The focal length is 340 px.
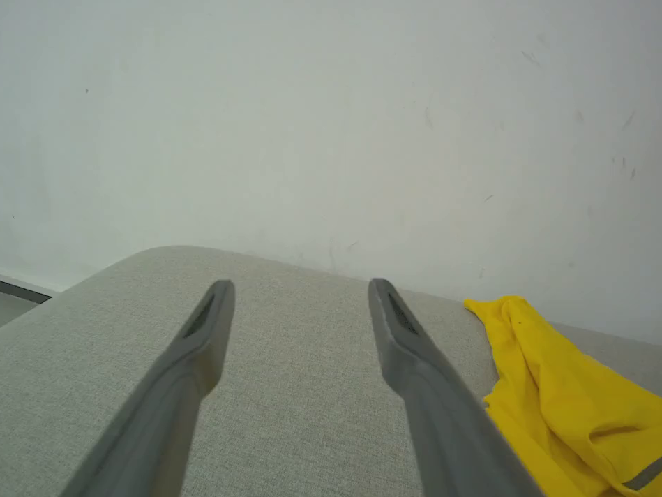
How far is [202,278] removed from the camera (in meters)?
0.44

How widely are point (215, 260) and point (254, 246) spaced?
18.9cm

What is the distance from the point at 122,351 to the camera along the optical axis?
0.997ft

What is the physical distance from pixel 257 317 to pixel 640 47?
584 millimetres

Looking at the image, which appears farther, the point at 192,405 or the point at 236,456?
the point at 236,456

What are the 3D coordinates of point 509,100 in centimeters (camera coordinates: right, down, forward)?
(25.2, -20.9, 49.3)

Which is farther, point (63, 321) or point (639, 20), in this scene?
point (639, 20)

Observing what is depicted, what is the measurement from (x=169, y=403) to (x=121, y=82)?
744 millimetres

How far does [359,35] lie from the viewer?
0.50 m

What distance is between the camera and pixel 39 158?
0.73 meters

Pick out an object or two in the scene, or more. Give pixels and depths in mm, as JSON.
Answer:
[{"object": "shirt", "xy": [568, 403], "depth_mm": 263}]

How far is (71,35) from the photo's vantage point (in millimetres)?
600

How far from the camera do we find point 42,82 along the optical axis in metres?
0.65

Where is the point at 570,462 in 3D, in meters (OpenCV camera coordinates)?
(0.158, 0.141, 0.231)

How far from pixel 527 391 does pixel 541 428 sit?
0.04 m

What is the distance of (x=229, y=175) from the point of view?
643 millimetres

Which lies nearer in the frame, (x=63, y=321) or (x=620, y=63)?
(x=63, y=321)

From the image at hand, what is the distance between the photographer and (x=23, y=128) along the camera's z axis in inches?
27.89
